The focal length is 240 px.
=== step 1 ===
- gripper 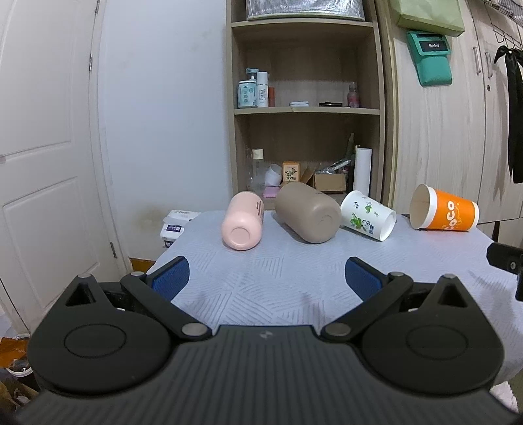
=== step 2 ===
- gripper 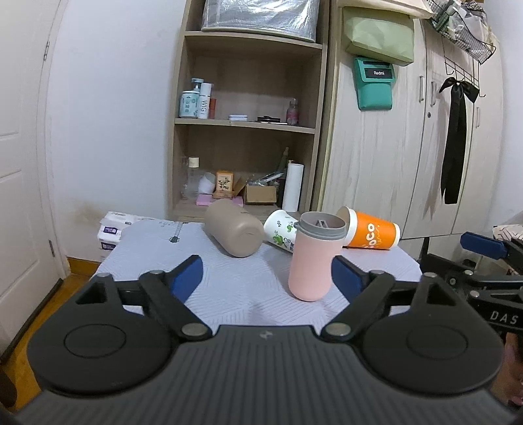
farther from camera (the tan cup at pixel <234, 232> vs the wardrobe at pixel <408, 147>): the wardrobe
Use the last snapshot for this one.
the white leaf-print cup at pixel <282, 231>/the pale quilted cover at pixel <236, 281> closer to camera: the pale quilted cover
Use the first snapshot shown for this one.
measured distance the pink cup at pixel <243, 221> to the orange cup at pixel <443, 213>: 13.5 in
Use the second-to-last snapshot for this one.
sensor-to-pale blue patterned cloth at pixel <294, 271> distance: 11.8 in
